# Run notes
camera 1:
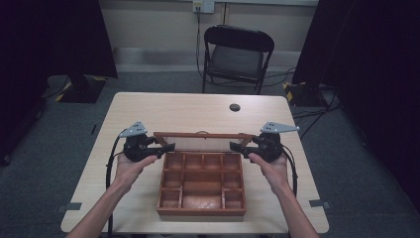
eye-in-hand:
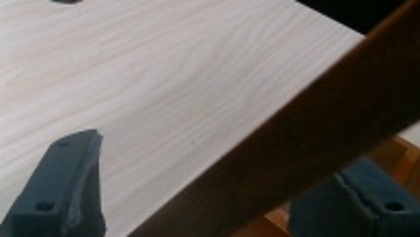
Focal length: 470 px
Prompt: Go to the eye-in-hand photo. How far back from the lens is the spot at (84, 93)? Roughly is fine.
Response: ~35 centimetres

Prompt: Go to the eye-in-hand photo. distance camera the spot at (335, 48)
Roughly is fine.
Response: ~53 centimetres

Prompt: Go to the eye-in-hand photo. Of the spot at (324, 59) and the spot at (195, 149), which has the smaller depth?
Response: the spot at (195, 149)

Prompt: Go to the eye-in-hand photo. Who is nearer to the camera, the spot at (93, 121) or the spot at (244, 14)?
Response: the spot at (93, 121)

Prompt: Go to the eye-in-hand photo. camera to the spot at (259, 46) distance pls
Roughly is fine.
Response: ~48 centimetres

